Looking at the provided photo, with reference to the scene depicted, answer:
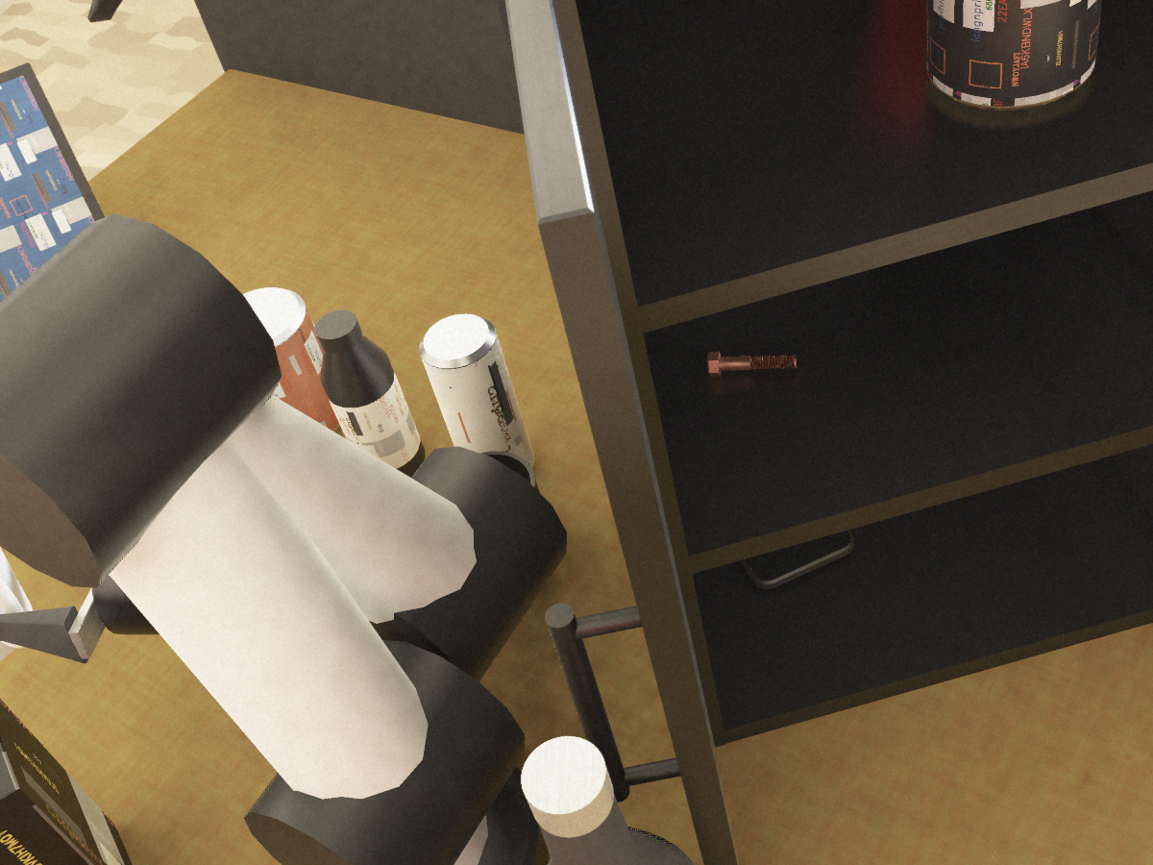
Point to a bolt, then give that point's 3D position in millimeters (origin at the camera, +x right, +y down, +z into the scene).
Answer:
(747, 362), at (95, -39, 745)

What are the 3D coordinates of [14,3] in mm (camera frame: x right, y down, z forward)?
(-1636, -1249, 3888)

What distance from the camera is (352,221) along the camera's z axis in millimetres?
1247

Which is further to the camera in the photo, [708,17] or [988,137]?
[708,17]

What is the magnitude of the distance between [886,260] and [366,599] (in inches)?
12.26

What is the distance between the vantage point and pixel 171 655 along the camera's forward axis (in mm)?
927

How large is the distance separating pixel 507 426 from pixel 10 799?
1.326 feet

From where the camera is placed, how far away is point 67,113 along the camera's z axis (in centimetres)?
336.6

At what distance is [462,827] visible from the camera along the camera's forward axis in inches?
27.00

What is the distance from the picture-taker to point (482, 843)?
0.742 m

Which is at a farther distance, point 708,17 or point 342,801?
point 708,17

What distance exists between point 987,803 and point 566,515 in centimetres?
34.5

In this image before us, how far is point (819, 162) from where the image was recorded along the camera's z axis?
0.597m

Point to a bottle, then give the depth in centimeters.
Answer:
(367, 393), 93.5 centimeters

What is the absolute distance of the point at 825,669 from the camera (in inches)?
31.69

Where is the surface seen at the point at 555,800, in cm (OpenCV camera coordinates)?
(-0.7, 12.6, 45.8)

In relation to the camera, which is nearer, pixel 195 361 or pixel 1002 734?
pixel 195 361

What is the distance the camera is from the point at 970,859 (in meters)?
0.724

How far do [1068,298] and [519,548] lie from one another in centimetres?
33.8
